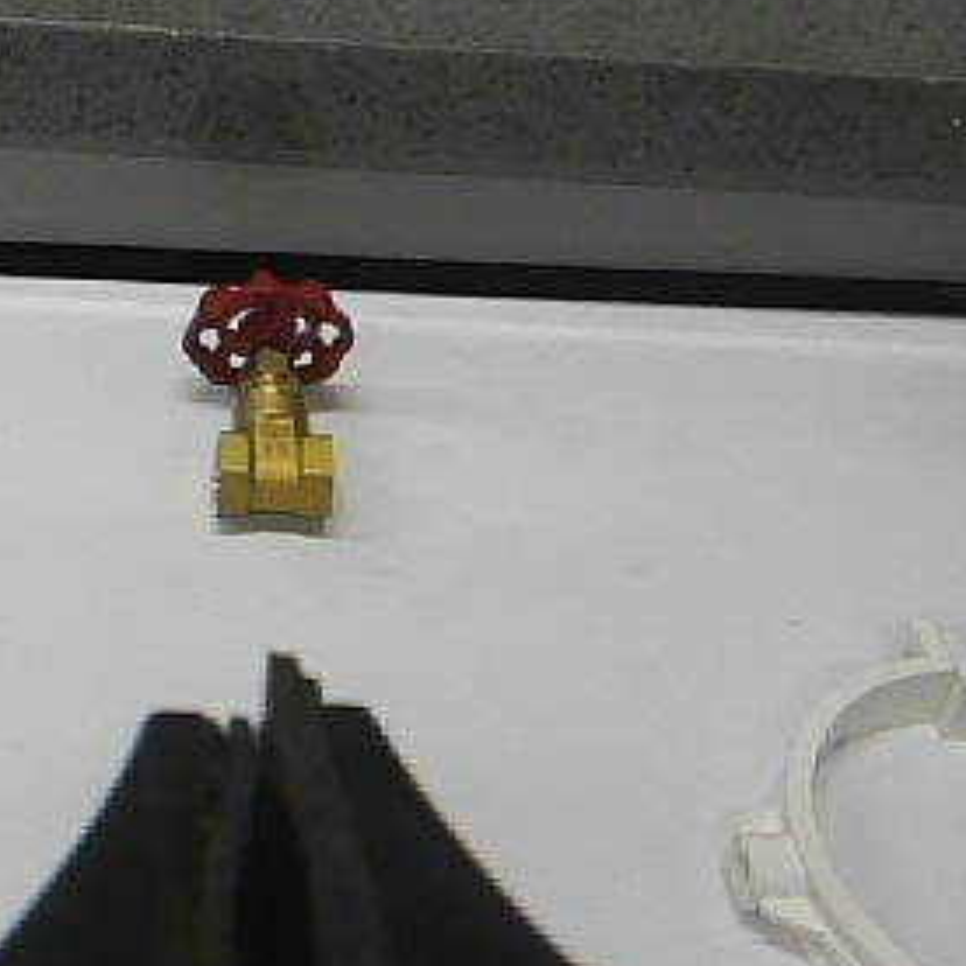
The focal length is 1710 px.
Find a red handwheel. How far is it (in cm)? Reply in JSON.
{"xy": [253, 313], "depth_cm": 52.2}
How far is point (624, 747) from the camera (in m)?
0.447
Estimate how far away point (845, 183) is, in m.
0.573
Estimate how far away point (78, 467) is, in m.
0.516
